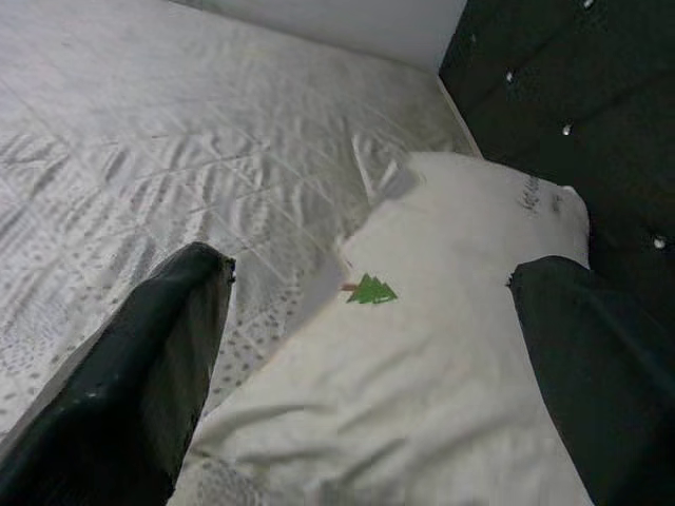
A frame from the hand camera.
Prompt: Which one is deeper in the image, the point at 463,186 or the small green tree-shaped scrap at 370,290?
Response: The point at 463,186.

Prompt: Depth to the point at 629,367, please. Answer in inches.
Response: Roughly 2.6 inches.

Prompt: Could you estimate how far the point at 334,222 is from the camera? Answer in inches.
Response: Roughly 27.2 inches.

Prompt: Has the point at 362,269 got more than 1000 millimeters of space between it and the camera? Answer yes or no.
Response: No.

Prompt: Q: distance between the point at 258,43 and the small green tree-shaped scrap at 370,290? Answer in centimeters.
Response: Roughly 96.0 centimeters.

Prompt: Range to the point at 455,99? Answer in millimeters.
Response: Roughly 1183 millimeters.

